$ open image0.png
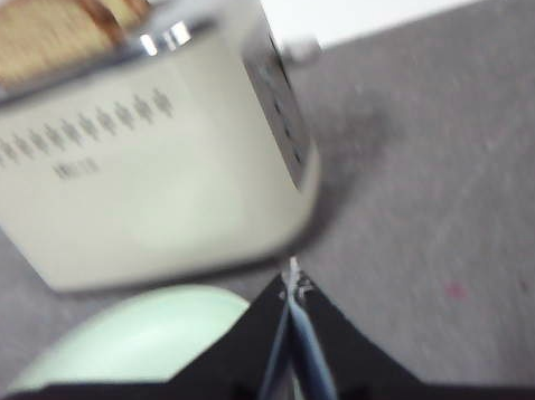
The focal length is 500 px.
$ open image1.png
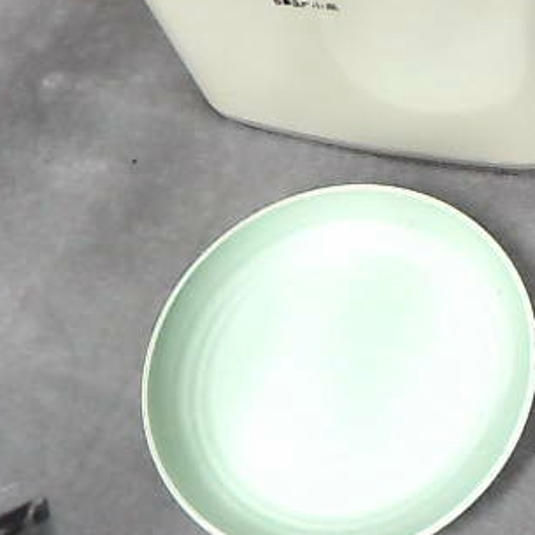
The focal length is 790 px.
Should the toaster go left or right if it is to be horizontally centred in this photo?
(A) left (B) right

(A)

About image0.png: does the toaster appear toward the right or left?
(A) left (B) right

(A)

